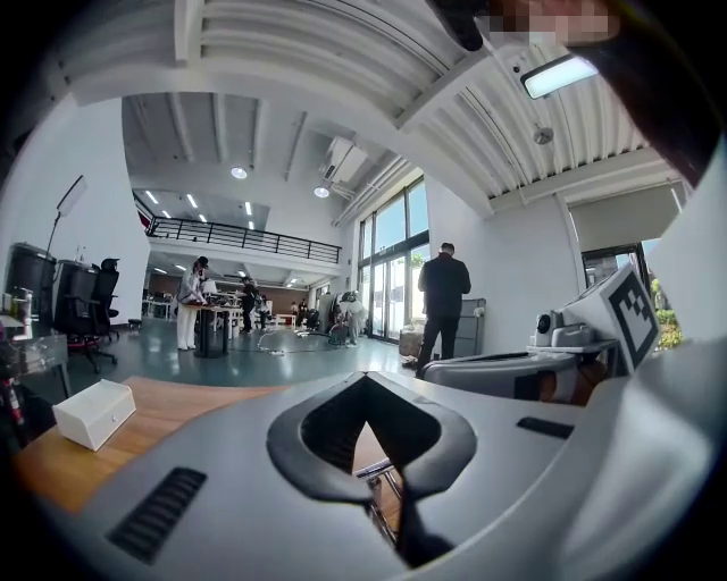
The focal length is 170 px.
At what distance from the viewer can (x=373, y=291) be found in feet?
18.23

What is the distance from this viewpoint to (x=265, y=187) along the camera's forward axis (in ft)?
18.86

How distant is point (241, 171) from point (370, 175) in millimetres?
4255

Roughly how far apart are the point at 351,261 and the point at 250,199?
477.6 centimetres

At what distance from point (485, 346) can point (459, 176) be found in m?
2.41

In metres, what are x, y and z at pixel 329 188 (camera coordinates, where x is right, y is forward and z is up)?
(-1.361, 6.309, 4.057)

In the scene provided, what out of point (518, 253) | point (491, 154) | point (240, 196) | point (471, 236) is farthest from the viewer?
point (240, 196)

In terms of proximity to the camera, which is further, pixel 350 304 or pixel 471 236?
pixel 350 304

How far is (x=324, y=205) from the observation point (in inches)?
272.36

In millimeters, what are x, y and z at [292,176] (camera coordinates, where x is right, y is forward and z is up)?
(-2858, 5892, 4535)

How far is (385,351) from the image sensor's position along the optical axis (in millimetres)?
3725

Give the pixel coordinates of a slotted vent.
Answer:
[158, 514]

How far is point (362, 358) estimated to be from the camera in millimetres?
3171

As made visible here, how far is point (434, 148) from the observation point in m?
1.49

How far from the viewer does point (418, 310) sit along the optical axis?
3893mm

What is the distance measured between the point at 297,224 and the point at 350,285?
3.38 meters

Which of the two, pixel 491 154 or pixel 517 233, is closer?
pixel 491 154

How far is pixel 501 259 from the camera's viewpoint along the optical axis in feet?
7.07
